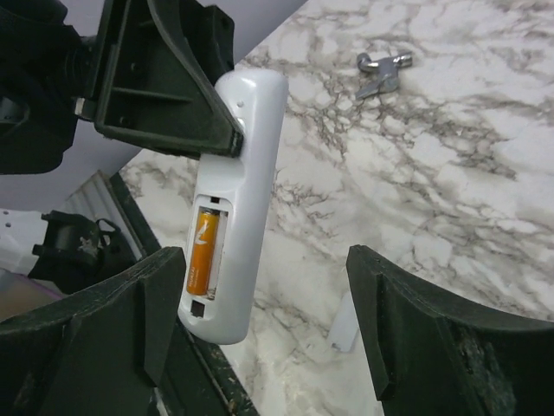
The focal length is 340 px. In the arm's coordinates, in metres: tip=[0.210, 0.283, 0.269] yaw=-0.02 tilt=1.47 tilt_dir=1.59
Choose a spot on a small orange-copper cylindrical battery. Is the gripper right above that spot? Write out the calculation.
Small orange-copper cylindrical battery: at (209, 217)
Where the gripper would land: (366, 357)
Gap right in the picture ≈ -0.031 m
Gap up in the picture ≈ 0.026 m
Picture right, in the arm's axes = (cos(yaw), sin(yaw)) = (cos(-0.02), sin(-0.02)) = (1.000, -0.020)
Picture up, in the arm's axes = (-sin(yaw), cos(yaw)) = (0.020, 1.000)
Move = gap right * picture right + gap up * picture up = -0.031 * (1.000, -0.020) + 0.026 * (0.020, 1.000) = (-0.030, 0.027) m
Target = tip + move = (0.210, 0.283) + (-0.030, 0.027) = (0.180, 0.310) m
Length of the move = sqrt((-0.030)^2 + 0.027^2) = 0.040 m
Lined up (within 0.02 m)? 0.040 >= 0.02, so no
